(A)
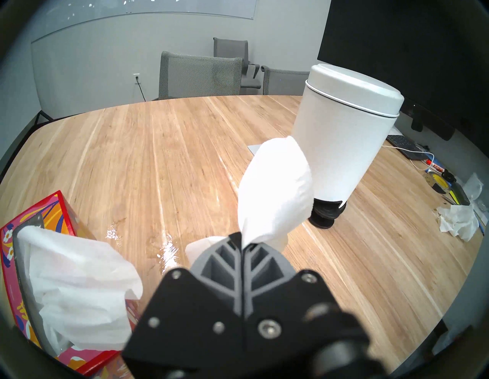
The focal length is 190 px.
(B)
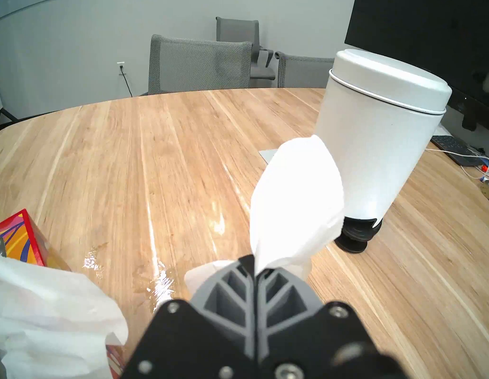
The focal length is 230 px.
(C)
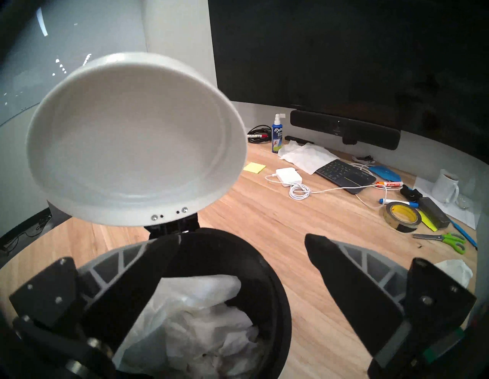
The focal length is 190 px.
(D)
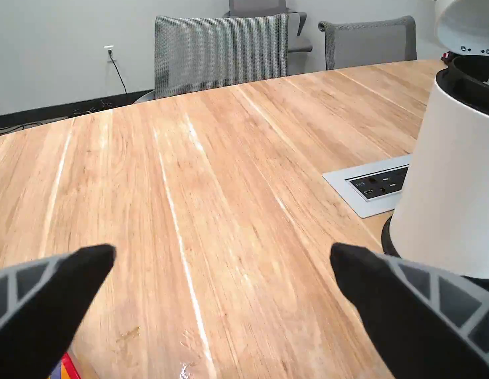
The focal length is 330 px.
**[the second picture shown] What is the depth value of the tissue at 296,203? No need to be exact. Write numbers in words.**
Twelve centimetres

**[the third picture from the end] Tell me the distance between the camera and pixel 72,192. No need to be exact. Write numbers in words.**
Forty-two centimetres

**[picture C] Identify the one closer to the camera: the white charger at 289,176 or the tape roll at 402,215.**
The tape roll

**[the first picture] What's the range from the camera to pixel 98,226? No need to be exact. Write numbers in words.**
Thirty-one centimetres

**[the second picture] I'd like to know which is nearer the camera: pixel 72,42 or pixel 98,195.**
Pixel 98,195

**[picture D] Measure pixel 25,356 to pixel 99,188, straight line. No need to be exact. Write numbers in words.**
Fifty-four centimetres

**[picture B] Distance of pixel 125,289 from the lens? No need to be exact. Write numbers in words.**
Twenty-nine centimetres

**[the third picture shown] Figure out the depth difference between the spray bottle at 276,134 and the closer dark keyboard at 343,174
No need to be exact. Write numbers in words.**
Twenty centimetres

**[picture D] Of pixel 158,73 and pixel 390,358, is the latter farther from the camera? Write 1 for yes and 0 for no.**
0

